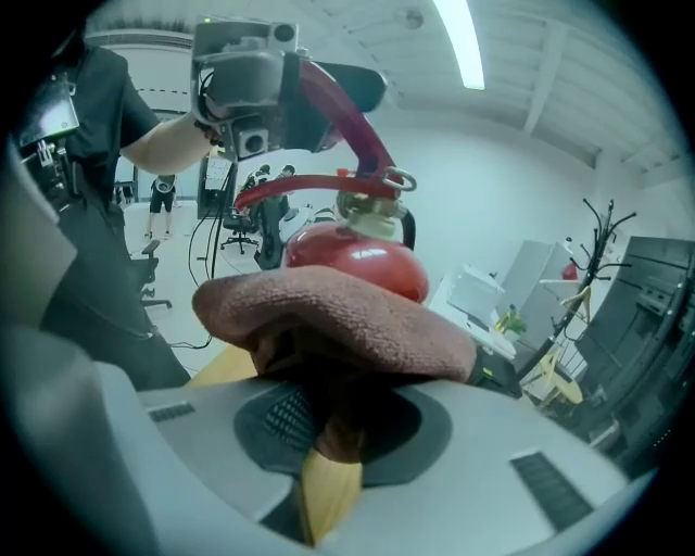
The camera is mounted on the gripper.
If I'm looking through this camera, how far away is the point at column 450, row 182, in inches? 64.6 in
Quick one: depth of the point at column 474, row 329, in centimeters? 80.7 cm
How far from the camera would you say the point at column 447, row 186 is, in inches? 65.6 in
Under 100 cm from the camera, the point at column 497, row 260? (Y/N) N
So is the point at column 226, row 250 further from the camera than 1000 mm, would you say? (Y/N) Y
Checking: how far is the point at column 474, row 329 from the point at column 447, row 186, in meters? 1.729 m
